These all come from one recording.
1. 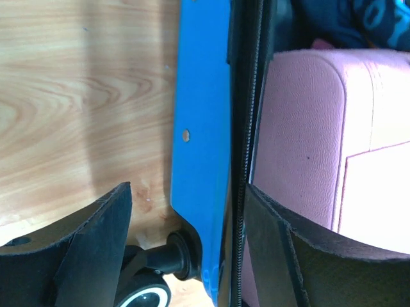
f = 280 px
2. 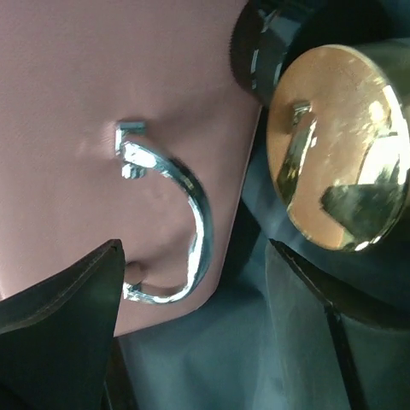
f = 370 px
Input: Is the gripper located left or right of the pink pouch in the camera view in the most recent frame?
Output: right
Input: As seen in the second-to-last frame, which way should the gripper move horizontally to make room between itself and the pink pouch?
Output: left
